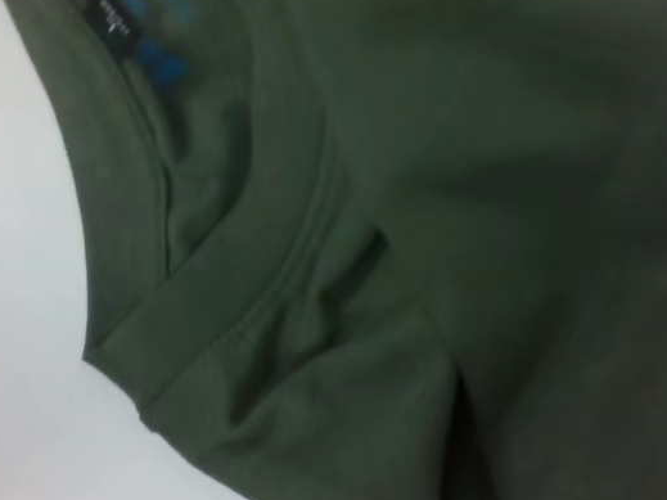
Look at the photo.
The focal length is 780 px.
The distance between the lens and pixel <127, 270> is 0.227 meters.
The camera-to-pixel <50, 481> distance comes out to 0.227 meters.
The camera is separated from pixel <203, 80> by 0.227 meters.
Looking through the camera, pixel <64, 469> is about 0.227 meters away.
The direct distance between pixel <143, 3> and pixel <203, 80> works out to 0.030 meters.
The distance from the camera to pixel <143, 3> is 0.231 meters.
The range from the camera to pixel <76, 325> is 0.230 meters.
